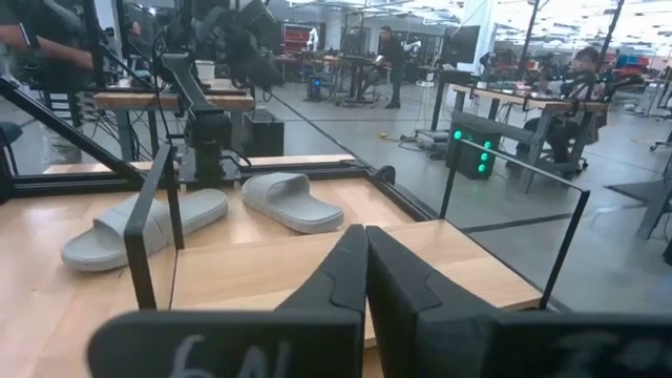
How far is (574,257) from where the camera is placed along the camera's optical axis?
80.50 inches

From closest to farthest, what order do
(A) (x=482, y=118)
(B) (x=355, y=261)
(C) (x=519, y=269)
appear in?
(B) (x=355, y=261) → (C) (x=519, y=269) → (A) (x=482, y=118)

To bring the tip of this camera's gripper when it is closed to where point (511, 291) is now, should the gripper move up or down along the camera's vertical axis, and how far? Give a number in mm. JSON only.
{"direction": "down", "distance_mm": 100}

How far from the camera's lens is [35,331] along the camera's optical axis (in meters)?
0.343

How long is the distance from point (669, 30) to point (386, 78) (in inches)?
119.68

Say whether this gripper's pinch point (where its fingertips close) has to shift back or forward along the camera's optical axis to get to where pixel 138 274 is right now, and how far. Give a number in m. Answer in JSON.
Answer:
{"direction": "forward", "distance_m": 0.102}

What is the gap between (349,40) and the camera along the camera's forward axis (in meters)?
4.433

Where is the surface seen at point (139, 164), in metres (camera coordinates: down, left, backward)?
(-0.050, 0.453, -0.787)

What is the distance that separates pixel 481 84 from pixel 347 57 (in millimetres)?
1831

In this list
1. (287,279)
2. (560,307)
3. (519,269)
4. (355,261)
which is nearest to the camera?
(355,261)

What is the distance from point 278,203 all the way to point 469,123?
310.4 cm

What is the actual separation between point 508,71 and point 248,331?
394.6 cm

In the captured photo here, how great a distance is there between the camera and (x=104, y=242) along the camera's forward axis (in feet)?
1.482

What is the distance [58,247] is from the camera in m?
0.476

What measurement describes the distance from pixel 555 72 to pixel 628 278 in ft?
6.899

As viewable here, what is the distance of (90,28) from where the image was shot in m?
1.625

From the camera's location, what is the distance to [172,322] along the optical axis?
0.034 meters

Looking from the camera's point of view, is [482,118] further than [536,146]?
Yes

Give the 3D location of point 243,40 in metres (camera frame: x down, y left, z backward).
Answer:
(-0.230, 0.143, -0.536)

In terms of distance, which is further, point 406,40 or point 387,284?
point 406,40

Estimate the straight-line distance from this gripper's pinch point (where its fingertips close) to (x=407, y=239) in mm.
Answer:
379

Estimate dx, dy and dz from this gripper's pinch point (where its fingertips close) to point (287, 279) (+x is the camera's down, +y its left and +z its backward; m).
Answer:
(0.087, 0.063, -0.274)

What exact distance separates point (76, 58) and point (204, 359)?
7.079 feet

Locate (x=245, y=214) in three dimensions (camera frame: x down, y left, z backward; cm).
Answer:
(5.2, 15.8, -60.7)

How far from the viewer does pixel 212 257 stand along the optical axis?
408 mm

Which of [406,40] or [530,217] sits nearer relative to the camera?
[530,217]

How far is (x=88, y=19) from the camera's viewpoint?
1.610m
